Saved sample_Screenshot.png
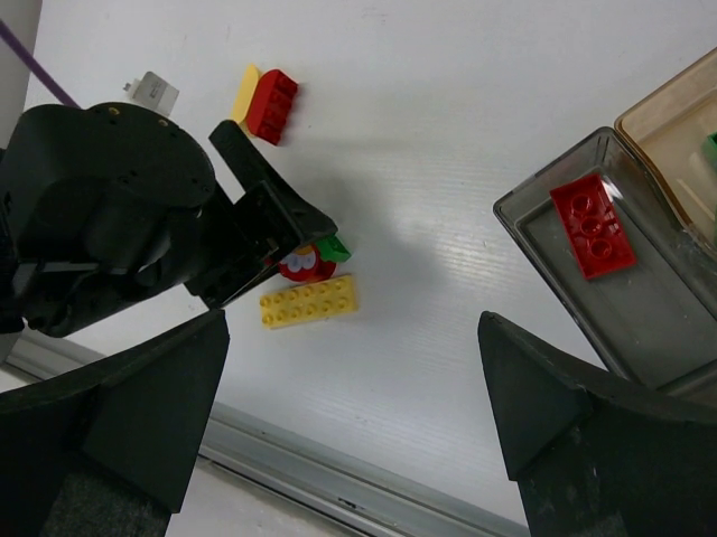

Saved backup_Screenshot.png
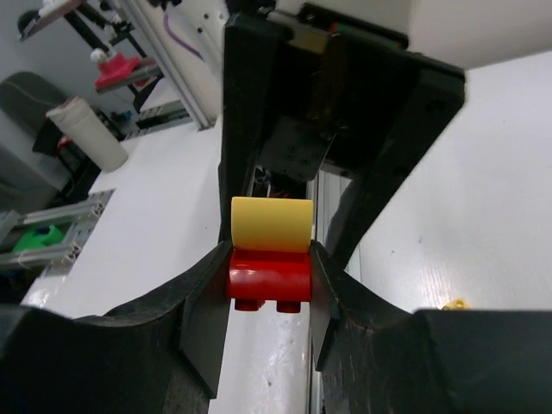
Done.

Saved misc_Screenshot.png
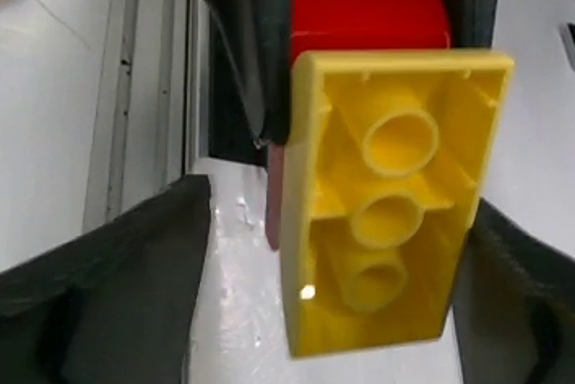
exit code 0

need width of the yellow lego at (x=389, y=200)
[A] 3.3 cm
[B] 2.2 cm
[A]
